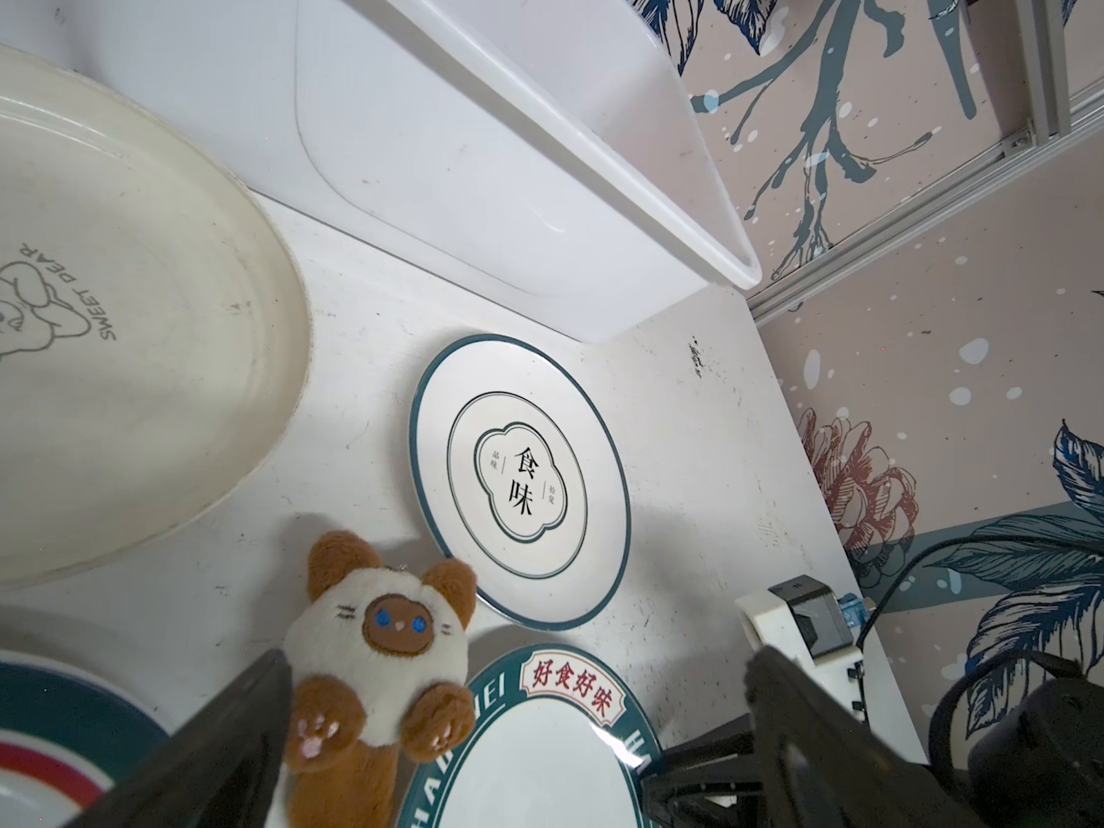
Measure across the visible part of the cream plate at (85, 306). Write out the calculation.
Real size ≈ 18.7 cm
Opposite edges: (84, 79), (84, 565)
Apparent size = 565 - 79 = 486 px
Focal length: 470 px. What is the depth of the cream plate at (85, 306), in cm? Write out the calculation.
Distance from the camera = focal length · real size / apparent size = 470 · 18.7 / 486 = 18.1 cm
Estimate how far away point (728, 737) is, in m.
0.271
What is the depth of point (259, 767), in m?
0.084
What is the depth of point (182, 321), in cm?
20.8
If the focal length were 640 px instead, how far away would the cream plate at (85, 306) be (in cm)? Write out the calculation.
Distance from the camera = focal length · real size / apparent size = 640 · 18.7 / 486 = 24.6 cm
